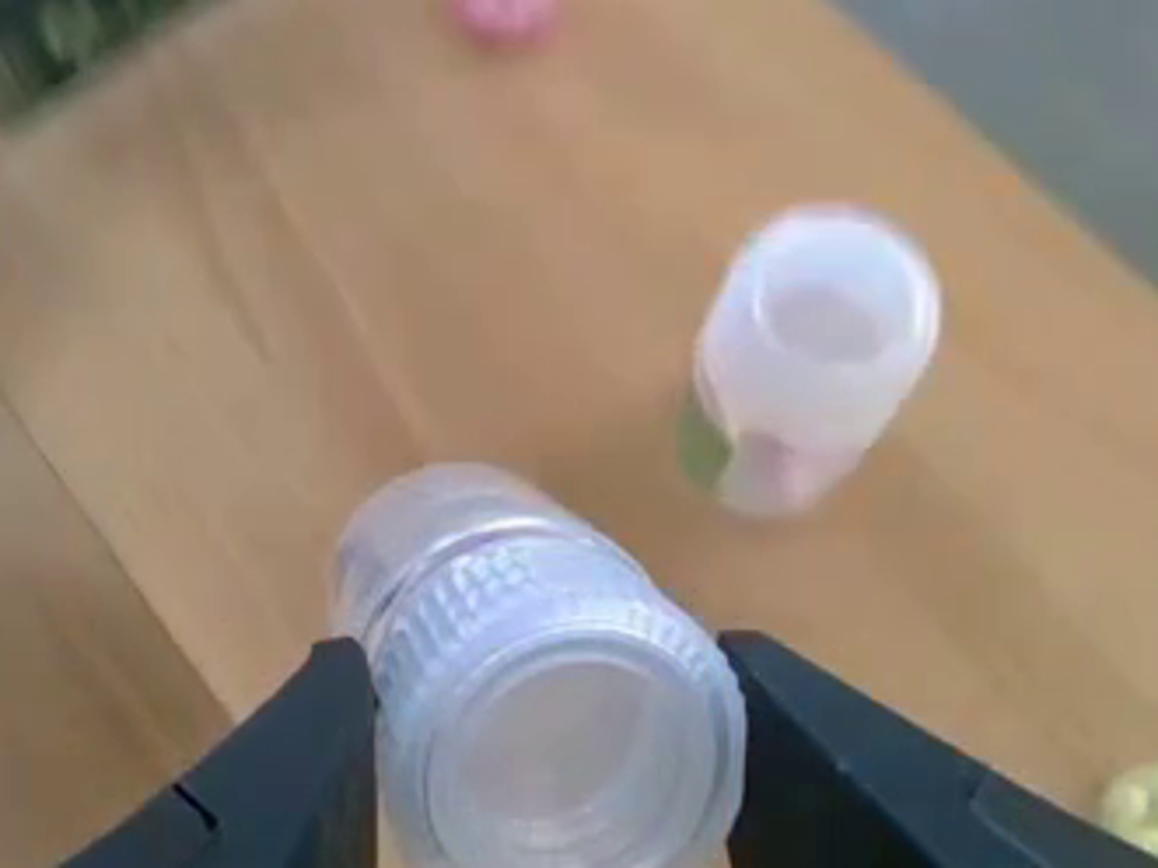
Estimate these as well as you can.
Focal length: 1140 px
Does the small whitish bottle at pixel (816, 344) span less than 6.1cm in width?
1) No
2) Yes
2) Yes

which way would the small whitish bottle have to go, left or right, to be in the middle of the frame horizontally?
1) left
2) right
1) left

